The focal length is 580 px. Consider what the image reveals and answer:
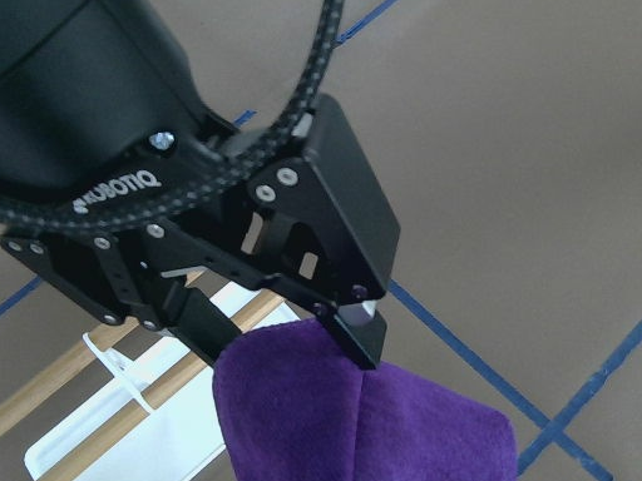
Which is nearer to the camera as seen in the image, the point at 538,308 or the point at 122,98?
the point at 122,98

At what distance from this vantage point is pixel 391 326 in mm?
483

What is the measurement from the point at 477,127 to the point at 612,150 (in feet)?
0.397

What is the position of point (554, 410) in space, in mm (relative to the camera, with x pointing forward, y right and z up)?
(437, 175, -128)

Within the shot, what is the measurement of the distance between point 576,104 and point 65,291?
52.1 cm

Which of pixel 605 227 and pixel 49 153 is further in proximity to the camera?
pixel 605 227

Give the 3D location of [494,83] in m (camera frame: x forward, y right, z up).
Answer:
(0.588, 0.173, 0.156)

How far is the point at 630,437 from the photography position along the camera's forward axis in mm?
422

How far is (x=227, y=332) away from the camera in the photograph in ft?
0.713

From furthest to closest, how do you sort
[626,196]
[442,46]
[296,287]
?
[442,46] > [626,196] > [296,287]

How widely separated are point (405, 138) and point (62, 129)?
477mm

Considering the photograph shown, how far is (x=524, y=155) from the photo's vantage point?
544 millimetres

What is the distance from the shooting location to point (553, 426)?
1.416 feet

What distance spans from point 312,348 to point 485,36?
1.735 feet

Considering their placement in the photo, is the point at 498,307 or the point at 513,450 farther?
the point at 498,307

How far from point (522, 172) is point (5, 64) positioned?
1.619 feet

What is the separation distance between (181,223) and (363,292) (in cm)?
5.3

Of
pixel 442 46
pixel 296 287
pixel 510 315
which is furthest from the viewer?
pixel 442 46

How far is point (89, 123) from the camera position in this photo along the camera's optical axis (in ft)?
0.398

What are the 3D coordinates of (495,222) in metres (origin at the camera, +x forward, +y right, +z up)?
(0.516, 0.154, 0.016)

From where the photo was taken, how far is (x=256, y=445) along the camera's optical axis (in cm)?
16.7

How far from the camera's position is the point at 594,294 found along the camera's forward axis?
0.475m

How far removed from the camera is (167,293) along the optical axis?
189mm
